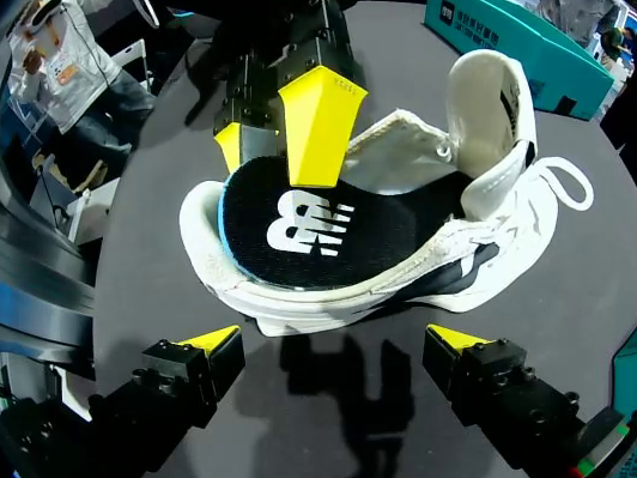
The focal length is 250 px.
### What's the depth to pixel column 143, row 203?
264 millimeters

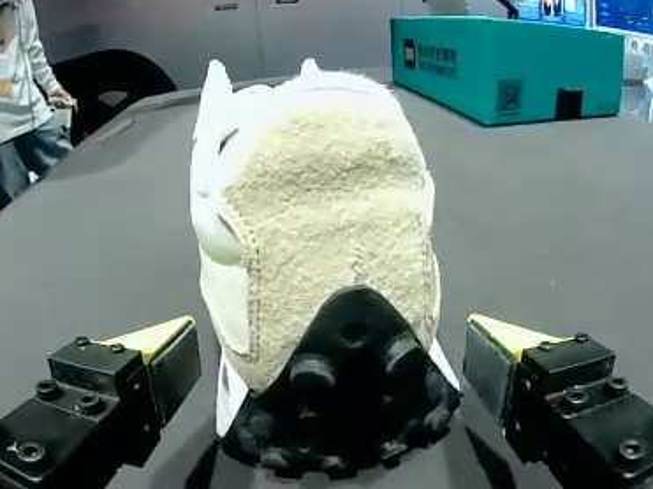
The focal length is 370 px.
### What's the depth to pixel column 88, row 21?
1902 millimeters

